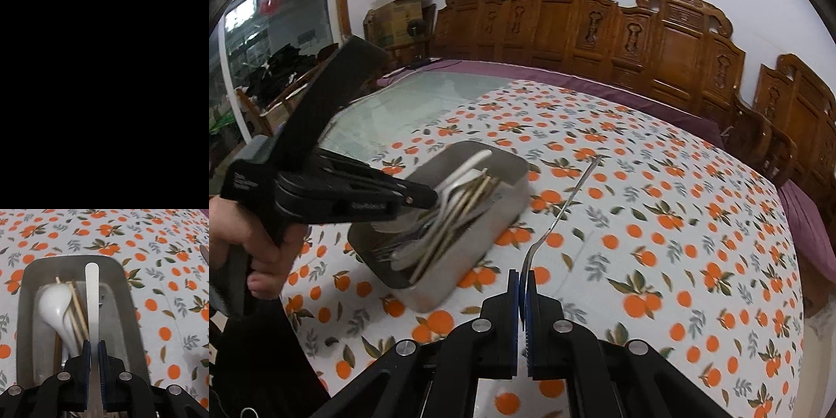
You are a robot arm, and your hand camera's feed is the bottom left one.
Give me the depth of pixel (79,277).
=> 22.2 cm
When you look at this photo, can you tell me which of the two, pixel (146,309) or pixel (73,244), is positioned farther away from the camera that took it?
=> pixel (73,244)
Depth of the grey metal tray at (128,310) from the viewer?
=> 18.6 cm
please estimate depth for pixel (194,216)
=> 46.0 cm
What's the z-distance of pixel (122,247) from the camera?
=> 28.8 cm
Checking: how far is pixel (198,354) from my camera right now?
=> 21.3 cm
Is pixel (169,211) nearer than 30 cm to the camera or not? (yes/no)
=> no
In three-dimensional space, how far apart are pixel (194,216) and the grey metal tray at (128,310)?
=> 55.9 cm
